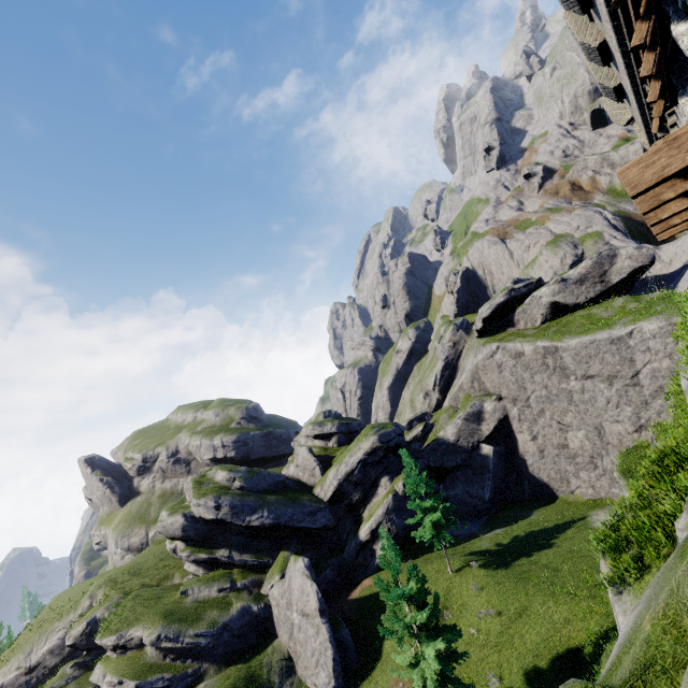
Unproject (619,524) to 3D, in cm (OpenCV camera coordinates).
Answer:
(1087, 710, 1356)

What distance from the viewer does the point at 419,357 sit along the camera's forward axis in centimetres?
7569

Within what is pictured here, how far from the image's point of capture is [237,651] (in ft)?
96.3

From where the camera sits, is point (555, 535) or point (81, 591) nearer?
point (555, 535)

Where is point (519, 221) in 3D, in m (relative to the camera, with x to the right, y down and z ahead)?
(33.98, -23.59, 66.50)

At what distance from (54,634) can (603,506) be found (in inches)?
2310

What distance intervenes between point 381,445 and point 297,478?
12976 millimetres

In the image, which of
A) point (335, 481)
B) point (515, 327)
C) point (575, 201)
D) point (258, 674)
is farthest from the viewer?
point (575, 201)

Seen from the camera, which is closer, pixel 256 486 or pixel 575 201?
pixel 256 486

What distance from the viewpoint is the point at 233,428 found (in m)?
63.0

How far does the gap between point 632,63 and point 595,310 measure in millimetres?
31920

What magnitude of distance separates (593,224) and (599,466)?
39391 mm

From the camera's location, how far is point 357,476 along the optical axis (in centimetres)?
3703

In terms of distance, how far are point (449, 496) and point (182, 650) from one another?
2969cm

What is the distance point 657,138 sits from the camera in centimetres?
1348

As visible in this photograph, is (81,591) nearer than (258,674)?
No

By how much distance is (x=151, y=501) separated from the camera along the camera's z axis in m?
59.2

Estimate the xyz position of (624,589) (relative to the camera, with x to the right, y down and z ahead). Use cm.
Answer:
(967, 849, 1188)

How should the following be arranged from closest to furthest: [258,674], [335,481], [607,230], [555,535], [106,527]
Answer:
[258,674] → [555,535] → [335,481] → [607,230] → [106,527]

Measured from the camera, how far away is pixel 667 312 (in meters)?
26.5

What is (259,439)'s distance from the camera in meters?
61.8

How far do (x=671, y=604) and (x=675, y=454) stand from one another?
1405cm

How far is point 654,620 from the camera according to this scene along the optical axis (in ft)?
13.1
